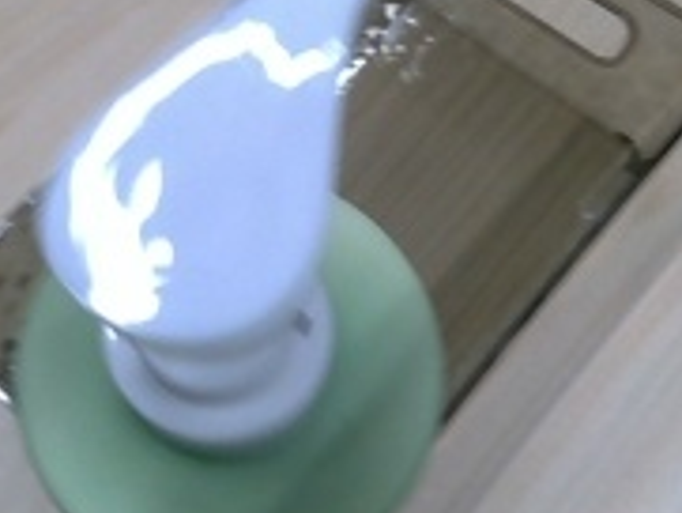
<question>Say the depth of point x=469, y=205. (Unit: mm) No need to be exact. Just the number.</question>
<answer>368</answer>
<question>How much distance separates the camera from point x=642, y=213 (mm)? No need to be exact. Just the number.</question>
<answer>372</answer>
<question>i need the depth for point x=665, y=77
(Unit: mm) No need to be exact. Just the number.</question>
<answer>339</answer>
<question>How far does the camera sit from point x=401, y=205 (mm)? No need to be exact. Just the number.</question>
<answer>365</answer>
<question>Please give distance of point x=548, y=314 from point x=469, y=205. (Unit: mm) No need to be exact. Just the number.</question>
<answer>57</answer>
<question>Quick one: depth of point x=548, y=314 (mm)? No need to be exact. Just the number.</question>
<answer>353</answer>
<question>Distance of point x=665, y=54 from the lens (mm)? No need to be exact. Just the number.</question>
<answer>331</answer>
